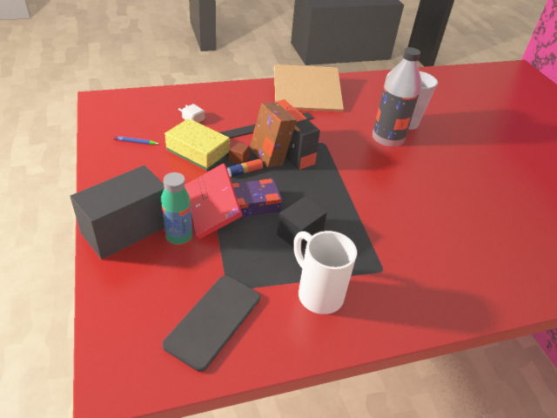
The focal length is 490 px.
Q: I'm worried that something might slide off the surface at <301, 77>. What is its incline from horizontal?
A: about 13 degrees
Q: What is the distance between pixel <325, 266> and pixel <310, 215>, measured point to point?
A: about 6.1 inches
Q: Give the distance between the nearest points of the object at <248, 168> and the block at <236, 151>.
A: about 0.3 inches
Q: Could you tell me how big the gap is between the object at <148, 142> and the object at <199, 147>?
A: about 0.8 inches
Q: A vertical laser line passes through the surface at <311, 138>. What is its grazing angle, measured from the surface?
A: about 1 degree
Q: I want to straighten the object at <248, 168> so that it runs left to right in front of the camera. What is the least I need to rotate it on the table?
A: about 28 degrees
